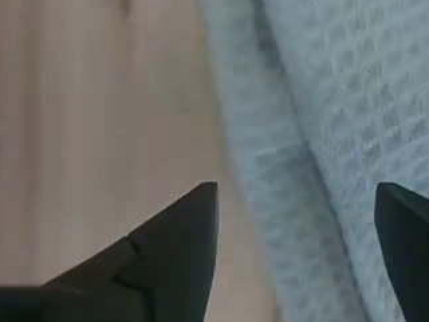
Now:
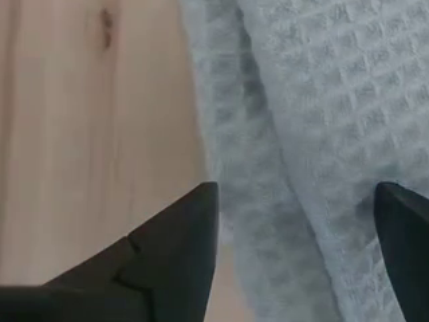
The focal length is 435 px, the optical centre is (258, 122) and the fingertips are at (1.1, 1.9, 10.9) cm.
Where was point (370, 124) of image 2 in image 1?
[372, 79]
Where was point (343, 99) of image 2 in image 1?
[348, 54]
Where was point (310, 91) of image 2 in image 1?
[320, 48]
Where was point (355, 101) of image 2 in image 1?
[358, 55]
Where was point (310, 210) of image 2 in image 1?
[322, 164]
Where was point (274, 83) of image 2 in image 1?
[283, 43]
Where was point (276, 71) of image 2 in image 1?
[286, 32]
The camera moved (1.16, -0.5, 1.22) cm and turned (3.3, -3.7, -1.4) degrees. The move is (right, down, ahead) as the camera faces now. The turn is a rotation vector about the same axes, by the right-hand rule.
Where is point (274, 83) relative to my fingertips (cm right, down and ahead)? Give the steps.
Same point in image 1: (283, 43)
Lens distortion: small
Corrected for the turn = (283, 43) rotated by (-3.3, 3.7, 1.4) degrees = (313, 69)
Parallax in x = 313 − 274 = 39 px
Pixels from centre = 313 − 258 = 55 px
Depth = (focal length × move right − pixels from centre × move ahead) ÷ parallax = (435 × 1.16 − 55 × 1.22) ÷ 39 = (504.6 − 67.1) ÷ 39 = 437.5 ÷ 39 = 11.2 cm
Right of the camera = (x − centre x) × depth ÷ focal length = (274 − 258) × 11.2 ÷ 435 = 0.4 cm
Down from the camera = (y − centre y) × depth ÷ focal length = (83 − 122) × 11.2 ÷ 435 = -1.0 cm
Offset = (right, down, depth) − fingertips = (0.4, -1.0, 11.2) − (1.1, 1.9, 10.9) = (-0.7, -2.9, 0.3) cm
Between the fingers? no
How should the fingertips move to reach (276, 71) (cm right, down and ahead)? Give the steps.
Same point in image 1: (286, 32)
Lens distortion: small
Corrected for the turn = (286, 32) rotated by (-3.3, 3.7, 1.4) degrees = (316, 58)
Parallax in x = 316 − 276 = 40 px
Pixels from centre = 316 − 258 = 58 px
Depth = (focal length × move right − pixels from centre × move ahead) ÷ parallax = (435 × 1.16 − 58 × 1.22) ÷ 40 = (504.6 − 70.76) ÷ 40 = 433.84 ÷ 40 = 10.8 cm
Right of the camera = (x − centre x) × depth ÷ focal length = (276 − 258) × 10.8 ÷ 435 = 0.4 cm
Down from the camera = (y − centre y) × depth ÷ focal length = (71 − 122) × 10.8 ÷ 435 = -1.3 cm
Offset = (right, down, depth) − fingertips = (0.4, -1.3, 10.8) − (1.1, 1.9, 10.9) = (-0.7, -3.2, -0.1) cm
Between the fingers? no
